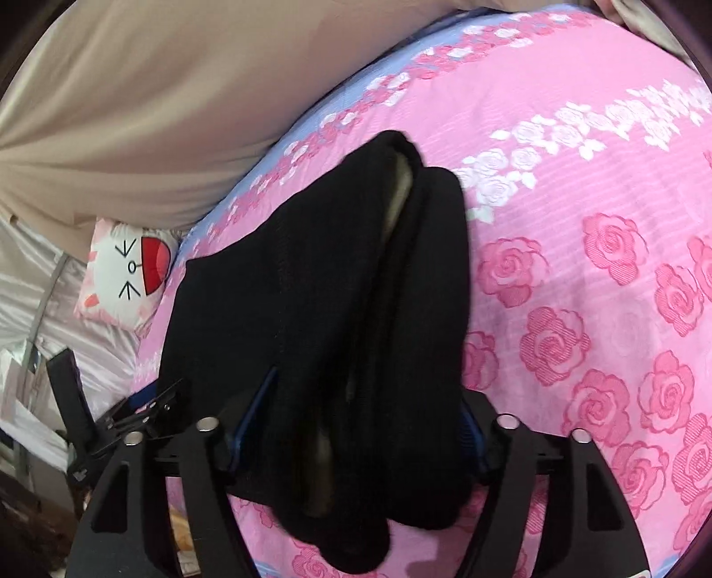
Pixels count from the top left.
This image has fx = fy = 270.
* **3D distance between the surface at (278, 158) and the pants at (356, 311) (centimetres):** 46
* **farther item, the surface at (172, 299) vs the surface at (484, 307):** surface at (172, 299)
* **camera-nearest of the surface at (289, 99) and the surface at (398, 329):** surface at (398, 329)
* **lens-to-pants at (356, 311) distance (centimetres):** 10
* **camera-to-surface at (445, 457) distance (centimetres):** 7
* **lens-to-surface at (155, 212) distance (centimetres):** 61
